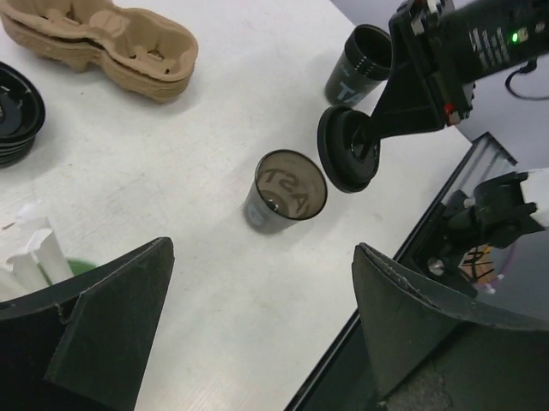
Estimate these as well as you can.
Q: A gripper heading camera-left to come level with the lid @ <352, 166> halts here. Which error is this, stopped short or overshot?
A: Overshot.
Q: From the camera's view, to sweep the lid @ <352, 166> away from the gripper, do you sweep to the left?
A: No.
